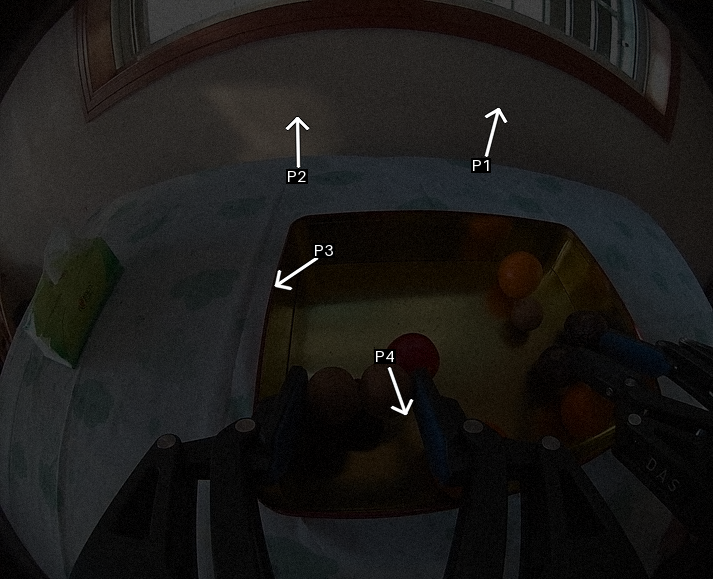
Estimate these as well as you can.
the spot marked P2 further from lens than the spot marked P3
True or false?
True.
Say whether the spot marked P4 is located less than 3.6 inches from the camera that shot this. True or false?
False.
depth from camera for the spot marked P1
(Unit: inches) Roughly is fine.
~15 inches.
